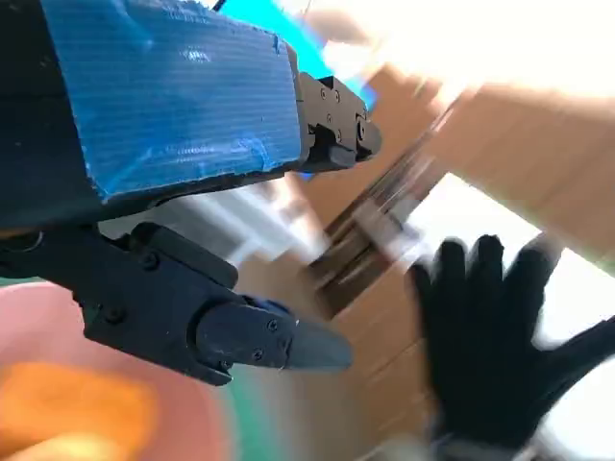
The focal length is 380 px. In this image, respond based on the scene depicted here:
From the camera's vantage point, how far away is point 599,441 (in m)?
1.516

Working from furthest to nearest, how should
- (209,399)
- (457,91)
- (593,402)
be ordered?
(457,91) → (593,402) → (209,399)

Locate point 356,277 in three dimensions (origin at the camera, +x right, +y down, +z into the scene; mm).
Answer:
(374, 333, 2840)

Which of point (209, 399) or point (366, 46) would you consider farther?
point (366, 46)

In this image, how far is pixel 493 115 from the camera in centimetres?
281.5

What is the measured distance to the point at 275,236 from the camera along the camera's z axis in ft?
4.210

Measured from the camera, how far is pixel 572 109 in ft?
8.045

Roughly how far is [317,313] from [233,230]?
176.4cm

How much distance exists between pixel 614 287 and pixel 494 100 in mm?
1702

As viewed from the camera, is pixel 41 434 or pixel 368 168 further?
pixel 368 168

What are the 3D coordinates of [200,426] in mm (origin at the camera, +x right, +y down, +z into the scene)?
(-84, 153, 295)

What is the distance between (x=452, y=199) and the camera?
8.811 ft

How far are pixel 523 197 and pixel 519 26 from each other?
1.657m

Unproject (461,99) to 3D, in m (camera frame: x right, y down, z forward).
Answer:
(1.268, -1.090, 3.057)

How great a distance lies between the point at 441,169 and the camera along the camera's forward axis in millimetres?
2881

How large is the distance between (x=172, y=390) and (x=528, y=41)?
359.6 centimetres

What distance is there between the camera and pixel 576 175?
2211 mm

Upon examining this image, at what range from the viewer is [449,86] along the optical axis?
3.196 meters

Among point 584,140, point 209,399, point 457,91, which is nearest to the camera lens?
point 209,399

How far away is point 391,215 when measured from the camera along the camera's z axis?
295.3cm

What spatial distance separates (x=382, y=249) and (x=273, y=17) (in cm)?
201.6

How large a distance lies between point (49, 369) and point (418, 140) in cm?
319.7

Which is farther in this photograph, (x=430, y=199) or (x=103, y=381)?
(x=430, y=199)
